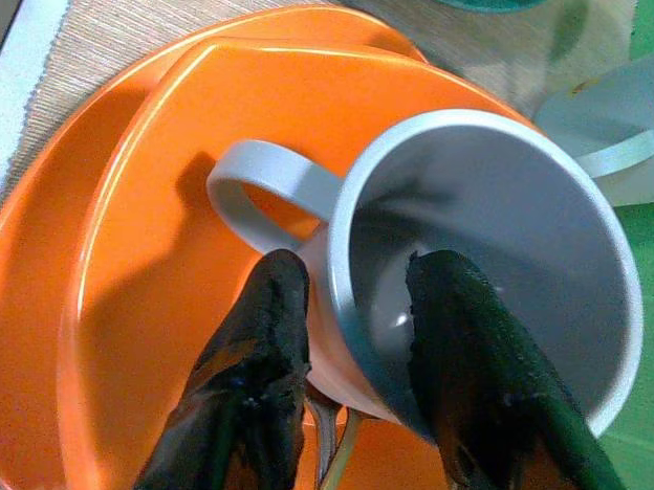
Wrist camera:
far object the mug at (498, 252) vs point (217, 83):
the mug at (498, 252)
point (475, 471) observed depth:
6.5 cm
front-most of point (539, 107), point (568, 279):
point (568, 279)
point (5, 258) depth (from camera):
12.4 cm
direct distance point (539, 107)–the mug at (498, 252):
14.4 cm
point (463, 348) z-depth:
6.8 cm
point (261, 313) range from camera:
7.4 cm
